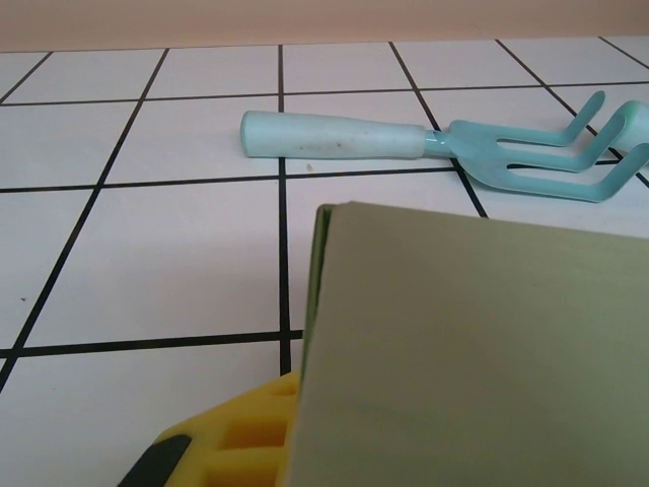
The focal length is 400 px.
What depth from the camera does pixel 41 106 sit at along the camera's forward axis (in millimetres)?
279

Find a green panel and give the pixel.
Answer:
(477, 355)

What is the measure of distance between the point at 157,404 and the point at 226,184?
0.394ft

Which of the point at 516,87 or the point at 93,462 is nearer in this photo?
the point at 93,462

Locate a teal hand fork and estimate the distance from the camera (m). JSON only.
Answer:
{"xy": [436, 142], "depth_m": 0.220}

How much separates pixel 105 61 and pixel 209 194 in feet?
0.708

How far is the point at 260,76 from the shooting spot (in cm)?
31.2

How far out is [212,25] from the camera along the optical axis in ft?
1.216

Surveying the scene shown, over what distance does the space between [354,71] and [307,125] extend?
12.8 centimetres

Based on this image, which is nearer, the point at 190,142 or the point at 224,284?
the point at 224,284

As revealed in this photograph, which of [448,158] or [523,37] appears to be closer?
[448,158]

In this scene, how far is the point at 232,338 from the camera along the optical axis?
0.497ft

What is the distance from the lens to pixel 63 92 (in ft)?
0.964

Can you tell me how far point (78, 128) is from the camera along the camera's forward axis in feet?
0.847

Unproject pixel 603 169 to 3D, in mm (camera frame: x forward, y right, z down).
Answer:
(225, 160, -43)

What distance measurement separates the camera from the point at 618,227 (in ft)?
0.633

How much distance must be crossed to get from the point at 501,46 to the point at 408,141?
21.9cm

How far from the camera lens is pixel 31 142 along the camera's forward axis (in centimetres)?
24.6

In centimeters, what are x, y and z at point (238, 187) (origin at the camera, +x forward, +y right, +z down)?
(21.5, -4.5, -3.1)
